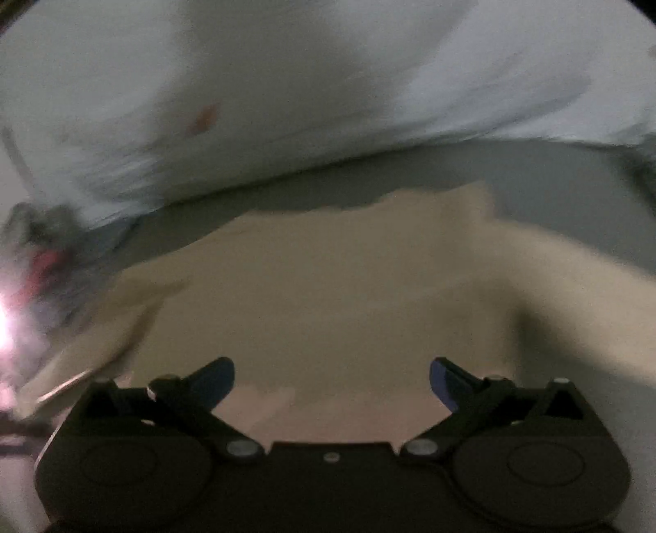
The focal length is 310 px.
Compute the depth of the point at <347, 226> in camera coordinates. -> 37.1 cm
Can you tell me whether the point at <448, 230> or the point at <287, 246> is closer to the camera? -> the point at <448, 230>
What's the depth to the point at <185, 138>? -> 43.3 cm
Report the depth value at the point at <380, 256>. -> 31.8 cm
